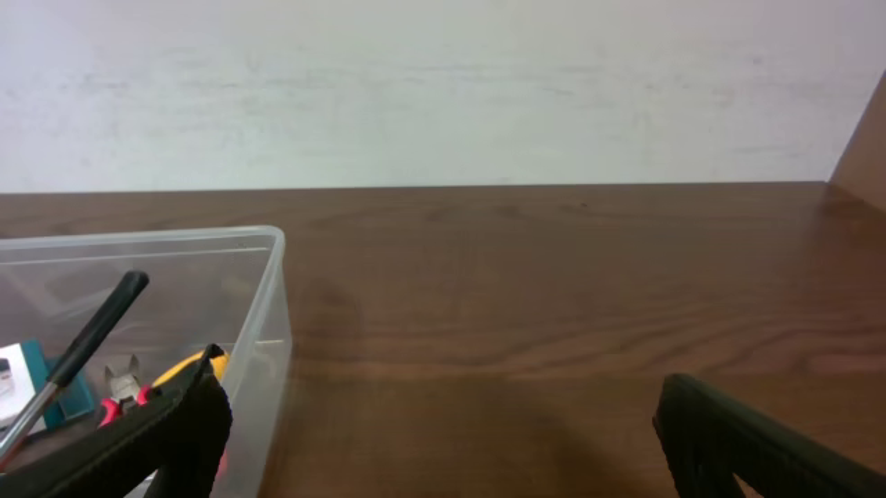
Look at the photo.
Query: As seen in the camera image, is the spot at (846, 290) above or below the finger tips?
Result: In the camera image, the spot at (846, 290) is above the finger tips.
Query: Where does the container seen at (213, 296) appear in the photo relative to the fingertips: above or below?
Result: The container seen at (213, 296) appears above the fingertips in the photo.
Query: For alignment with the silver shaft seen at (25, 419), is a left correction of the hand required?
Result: yep
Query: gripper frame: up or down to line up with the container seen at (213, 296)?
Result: In the gripper's frame, pointing straight at the container seen at (213, 296) requires the gripper to move down.
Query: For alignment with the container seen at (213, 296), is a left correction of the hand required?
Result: yep
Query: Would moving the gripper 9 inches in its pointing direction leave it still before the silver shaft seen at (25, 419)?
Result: nope
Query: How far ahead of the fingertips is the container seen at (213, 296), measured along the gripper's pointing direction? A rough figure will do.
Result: 22 centimeters or so.
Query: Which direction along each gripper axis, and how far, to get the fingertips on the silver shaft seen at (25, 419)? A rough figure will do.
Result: Move 24 centimeters to the left, 13 centimeters down and 12 centimeters forward.
